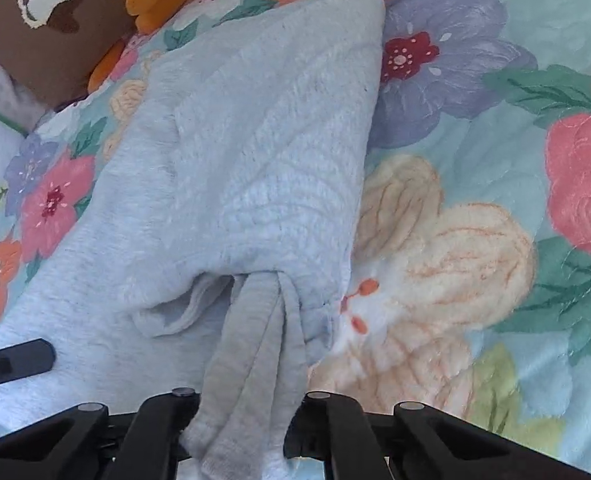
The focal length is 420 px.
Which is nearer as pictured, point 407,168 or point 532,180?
point 532,180

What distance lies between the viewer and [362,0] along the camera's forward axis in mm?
221

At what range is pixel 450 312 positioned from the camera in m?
0.160

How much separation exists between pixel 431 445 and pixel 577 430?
0.081 meters

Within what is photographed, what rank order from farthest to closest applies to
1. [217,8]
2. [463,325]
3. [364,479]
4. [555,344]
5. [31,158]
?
[31,158] → [217,8] → [463,325] → [555,344] → [364,479]

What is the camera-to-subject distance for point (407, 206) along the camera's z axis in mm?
189

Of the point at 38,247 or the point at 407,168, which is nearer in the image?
the point at 407,168

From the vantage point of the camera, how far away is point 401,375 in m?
0.157

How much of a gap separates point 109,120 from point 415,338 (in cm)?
43.8

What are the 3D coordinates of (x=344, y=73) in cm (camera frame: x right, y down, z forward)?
(2.5, -8.2, 19.8)

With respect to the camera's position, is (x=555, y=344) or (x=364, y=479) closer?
(x=364, y=479)

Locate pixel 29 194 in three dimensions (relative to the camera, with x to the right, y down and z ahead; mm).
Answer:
(-360, -71, 501)

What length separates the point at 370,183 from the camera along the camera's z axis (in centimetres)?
20.9

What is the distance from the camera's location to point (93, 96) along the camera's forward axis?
0.506 metres

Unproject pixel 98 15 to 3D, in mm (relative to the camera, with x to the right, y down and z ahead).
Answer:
(-249, -308, 467)

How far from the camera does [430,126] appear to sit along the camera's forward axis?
21.1 cm

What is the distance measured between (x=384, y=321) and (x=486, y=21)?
197mm

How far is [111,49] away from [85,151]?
0.599 ft

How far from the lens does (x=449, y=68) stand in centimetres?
22.3

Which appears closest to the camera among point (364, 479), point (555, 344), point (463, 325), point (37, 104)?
point (364, 479)

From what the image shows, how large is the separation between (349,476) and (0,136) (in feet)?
2.431

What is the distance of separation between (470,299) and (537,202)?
0.053 meters

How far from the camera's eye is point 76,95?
54.4cm
